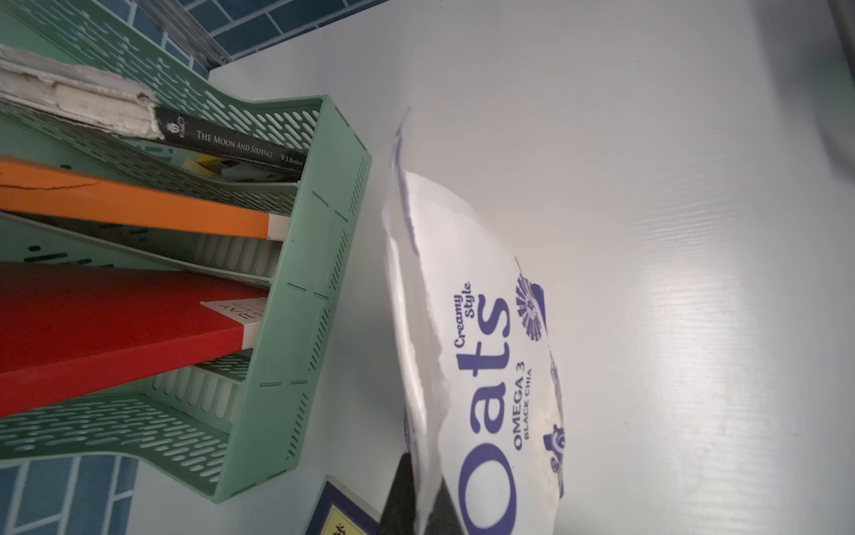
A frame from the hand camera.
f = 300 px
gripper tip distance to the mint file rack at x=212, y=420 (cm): 34
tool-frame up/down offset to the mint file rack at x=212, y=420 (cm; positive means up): -18
